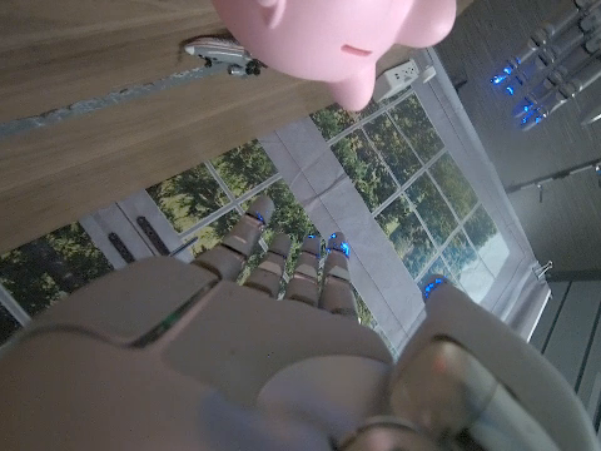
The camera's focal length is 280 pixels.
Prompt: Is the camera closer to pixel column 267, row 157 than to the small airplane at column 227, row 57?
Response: No.

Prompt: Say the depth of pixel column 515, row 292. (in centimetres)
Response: 82.9 cm.

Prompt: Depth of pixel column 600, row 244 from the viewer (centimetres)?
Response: 190.4 cm.

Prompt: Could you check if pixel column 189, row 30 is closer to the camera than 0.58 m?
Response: Yes.

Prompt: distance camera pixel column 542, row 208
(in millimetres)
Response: 2026 mm.

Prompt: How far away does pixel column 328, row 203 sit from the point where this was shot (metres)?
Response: 0.648 m.

